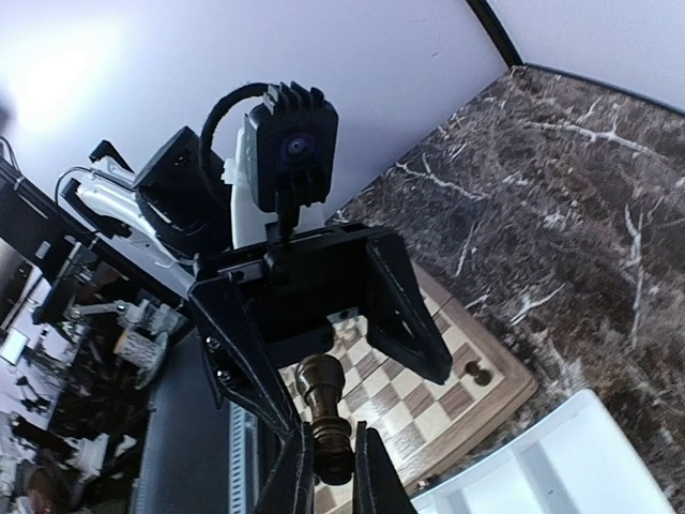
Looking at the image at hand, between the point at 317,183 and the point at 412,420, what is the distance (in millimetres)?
275

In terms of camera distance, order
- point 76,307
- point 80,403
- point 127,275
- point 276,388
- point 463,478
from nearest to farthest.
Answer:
point 276,388, point 463,478, point 127,275, point 76,307, point 80,403

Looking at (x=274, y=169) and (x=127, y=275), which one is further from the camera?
(x=127, y=275)

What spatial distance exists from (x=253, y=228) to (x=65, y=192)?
335mm

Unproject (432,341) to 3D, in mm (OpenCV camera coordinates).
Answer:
(43, 36, 152)

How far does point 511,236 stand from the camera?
0.42 metres

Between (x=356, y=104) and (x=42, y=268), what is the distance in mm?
967

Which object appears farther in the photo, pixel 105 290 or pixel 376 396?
pixel 105 290

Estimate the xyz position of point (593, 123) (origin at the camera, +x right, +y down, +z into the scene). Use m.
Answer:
(0.376, -0.194, 0.413)

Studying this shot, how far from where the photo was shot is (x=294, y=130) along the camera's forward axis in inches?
5.72

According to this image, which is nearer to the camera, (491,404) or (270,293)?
(270,293)

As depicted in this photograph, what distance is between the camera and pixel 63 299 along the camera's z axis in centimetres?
93.4

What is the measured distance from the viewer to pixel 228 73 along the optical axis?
635 mm

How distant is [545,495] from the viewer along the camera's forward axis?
22.2cm

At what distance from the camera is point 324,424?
9.2 centimetres

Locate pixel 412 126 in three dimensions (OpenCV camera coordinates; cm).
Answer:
(17.3, -28.3, 74.8)

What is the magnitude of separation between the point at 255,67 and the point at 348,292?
0.60 meters

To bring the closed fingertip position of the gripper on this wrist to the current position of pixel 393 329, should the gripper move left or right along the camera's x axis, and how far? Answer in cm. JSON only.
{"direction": "right", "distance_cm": 3.2}

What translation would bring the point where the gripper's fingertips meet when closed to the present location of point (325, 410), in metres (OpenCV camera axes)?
(-0.002, -0.007, 0.009)

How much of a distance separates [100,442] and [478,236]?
3.869 feet

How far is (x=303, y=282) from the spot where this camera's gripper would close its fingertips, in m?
0.11

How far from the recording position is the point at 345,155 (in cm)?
76.8

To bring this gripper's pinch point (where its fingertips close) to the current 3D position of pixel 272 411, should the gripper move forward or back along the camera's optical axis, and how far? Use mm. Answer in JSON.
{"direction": "forward", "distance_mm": 32}

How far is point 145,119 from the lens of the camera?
2.137 feet

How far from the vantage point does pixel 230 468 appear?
50.2cm

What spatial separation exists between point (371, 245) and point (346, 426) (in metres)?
0.11

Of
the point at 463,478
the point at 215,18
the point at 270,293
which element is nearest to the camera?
the point at 270,293
